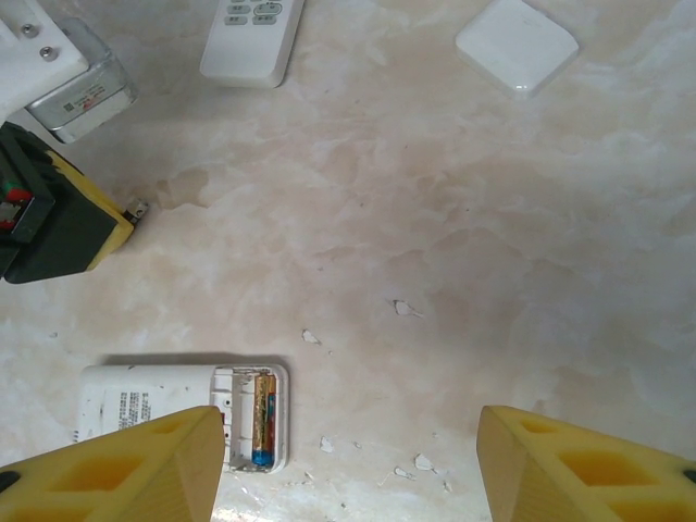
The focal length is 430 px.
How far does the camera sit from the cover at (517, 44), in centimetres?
21.5 centimetres
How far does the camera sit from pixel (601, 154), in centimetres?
20.2 centimetres
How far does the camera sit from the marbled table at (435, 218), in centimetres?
21.9 centimetres
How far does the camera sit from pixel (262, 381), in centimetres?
21.5 centimetres
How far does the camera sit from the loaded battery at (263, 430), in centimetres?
21.0 centimetres
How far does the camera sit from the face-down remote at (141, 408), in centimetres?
22.6 centimetres
